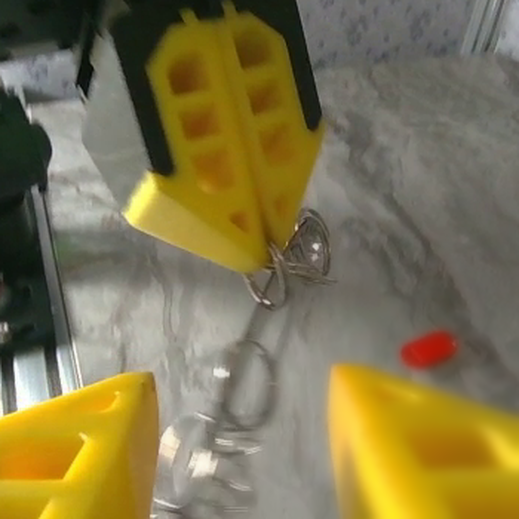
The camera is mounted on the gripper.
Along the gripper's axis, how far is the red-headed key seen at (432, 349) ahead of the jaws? 26.6 cm.
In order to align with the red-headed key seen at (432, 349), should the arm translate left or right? Right.
